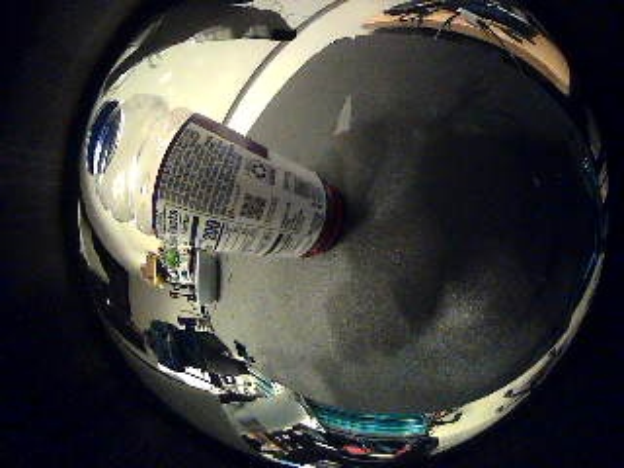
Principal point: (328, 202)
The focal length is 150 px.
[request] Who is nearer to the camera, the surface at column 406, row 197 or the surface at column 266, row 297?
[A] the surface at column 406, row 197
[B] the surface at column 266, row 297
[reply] A
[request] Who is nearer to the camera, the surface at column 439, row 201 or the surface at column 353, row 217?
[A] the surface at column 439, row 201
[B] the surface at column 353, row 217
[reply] A
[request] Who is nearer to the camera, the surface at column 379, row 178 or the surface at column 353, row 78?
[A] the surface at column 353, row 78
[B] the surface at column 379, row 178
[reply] B
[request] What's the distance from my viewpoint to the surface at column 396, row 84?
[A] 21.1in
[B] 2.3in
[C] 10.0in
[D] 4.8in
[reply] D
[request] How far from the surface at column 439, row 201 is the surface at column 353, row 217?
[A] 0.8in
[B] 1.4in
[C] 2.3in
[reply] C
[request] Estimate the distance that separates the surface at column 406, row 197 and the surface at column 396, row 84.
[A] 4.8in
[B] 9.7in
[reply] A
